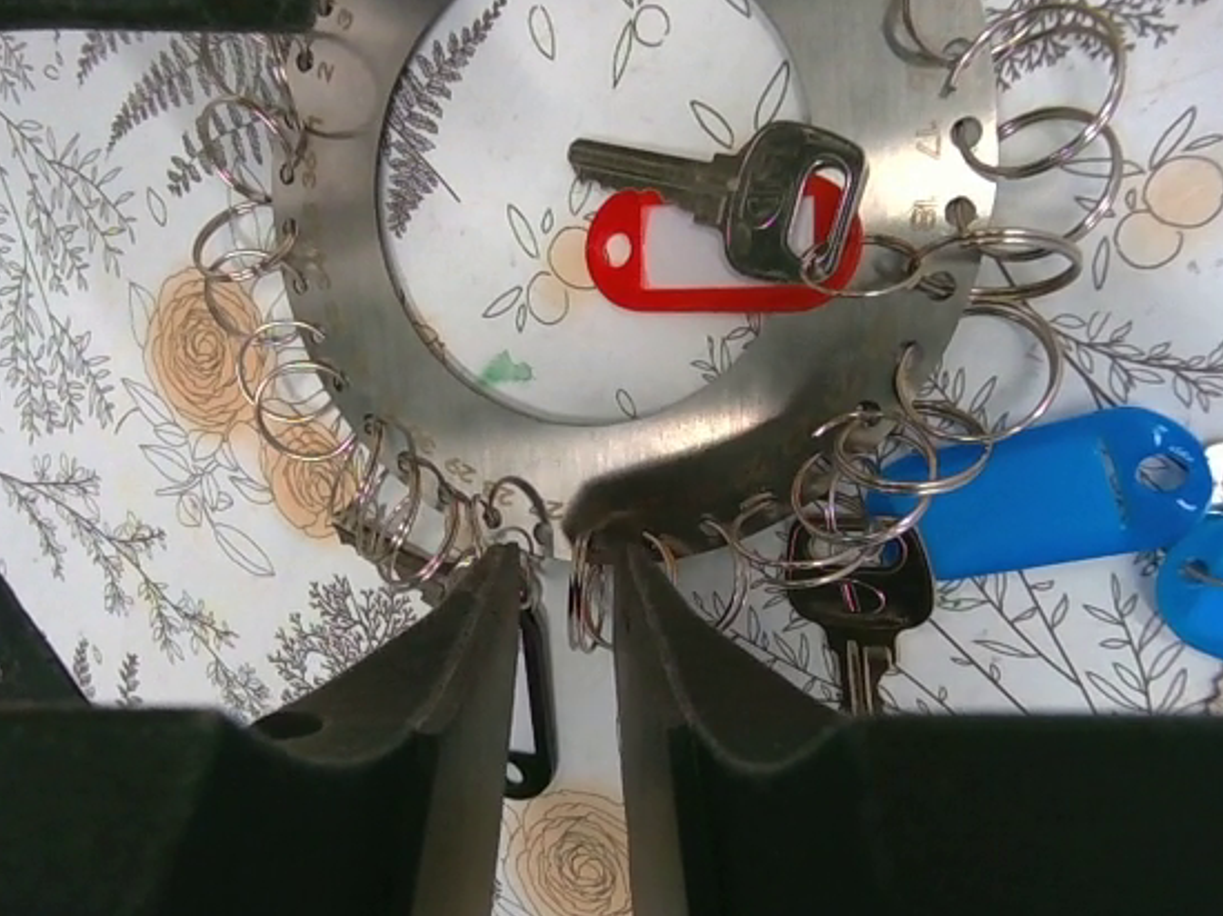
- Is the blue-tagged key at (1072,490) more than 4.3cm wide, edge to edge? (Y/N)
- N.
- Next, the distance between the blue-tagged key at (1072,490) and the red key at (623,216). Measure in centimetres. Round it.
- Somewhere around 9cm.
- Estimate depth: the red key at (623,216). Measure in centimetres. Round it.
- Somewhere near 16cm.
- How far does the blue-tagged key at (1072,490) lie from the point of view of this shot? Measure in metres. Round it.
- Estimated at 0.13m.
